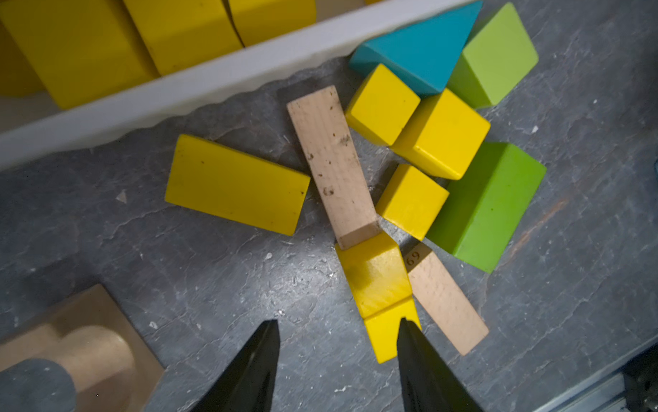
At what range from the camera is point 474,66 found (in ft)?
0.338

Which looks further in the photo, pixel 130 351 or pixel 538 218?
pixel 538 218

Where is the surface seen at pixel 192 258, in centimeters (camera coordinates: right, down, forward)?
(-7.3, 2.6, 13.1)

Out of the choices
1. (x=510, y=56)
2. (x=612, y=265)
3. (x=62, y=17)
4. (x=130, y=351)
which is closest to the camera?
(x=62, y=17)

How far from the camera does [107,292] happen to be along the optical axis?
0.128m

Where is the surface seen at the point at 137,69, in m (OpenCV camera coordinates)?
(-0.066, -0.044, 0.083)

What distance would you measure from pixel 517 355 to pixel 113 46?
0.960 ft

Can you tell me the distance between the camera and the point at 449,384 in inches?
2.52

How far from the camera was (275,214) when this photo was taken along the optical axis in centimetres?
11.8

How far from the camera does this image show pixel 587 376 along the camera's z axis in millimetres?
207

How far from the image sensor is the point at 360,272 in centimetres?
11.8

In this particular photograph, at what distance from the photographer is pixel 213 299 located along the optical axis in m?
0.137

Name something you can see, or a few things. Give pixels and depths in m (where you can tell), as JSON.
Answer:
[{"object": "tan wooden arch block", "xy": [89, 345], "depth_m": 0.122}, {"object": "green wooden bar", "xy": [488, 206], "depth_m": 0.121}, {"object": "lighter green cube", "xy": [498, 57], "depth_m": 0.104}, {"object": "white plastic tub", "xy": [175, 91]}, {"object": "bright yellow wooden building blocks", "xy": [383, 337], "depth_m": 0.128}, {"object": "flat yellow rectangular block", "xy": [236, 184], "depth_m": 0.113}]

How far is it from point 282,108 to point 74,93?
7.5 centimetres

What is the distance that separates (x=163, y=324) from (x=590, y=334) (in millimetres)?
317

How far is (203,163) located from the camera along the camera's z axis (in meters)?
0.109

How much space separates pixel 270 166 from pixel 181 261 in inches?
2.75

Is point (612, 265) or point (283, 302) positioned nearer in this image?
point (283, 302)
